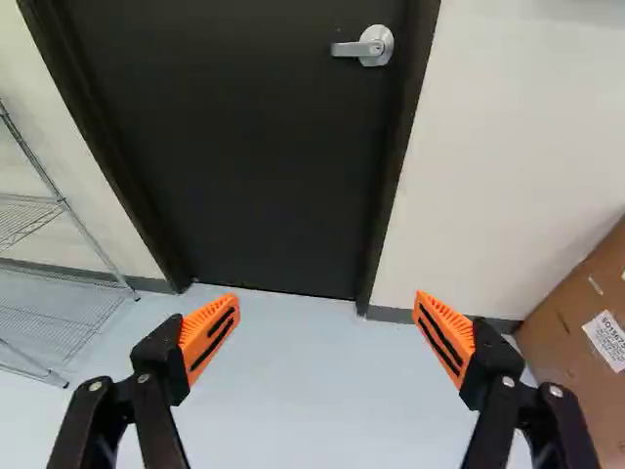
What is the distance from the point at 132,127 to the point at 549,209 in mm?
1346

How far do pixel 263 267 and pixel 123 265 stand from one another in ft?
2.30

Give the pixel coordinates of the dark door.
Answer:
[244,157]

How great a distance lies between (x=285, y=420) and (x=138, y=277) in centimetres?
98.9

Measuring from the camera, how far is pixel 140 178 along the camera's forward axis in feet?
2.88

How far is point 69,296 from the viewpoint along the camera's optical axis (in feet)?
3.78

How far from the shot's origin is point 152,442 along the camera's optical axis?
0.08 meters

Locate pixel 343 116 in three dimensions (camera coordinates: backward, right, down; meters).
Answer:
(-0.658, 0.064, -0.365)

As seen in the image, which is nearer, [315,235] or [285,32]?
[285,32]

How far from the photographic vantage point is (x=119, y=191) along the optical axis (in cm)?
78.7

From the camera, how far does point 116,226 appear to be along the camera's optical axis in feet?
3.23

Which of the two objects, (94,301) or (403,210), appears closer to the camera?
(403,210)

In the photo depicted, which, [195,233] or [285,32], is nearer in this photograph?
[285,32]

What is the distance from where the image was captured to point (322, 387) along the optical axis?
88.1 cm

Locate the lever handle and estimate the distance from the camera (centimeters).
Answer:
(356, 48), 54.1 centimeters

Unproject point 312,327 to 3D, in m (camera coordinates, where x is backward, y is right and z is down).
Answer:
(-1.068, -0.041, 0.380)

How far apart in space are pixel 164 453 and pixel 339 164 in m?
0.76

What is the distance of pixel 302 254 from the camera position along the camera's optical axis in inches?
40.03

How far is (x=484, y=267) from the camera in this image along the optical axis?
2.779ft
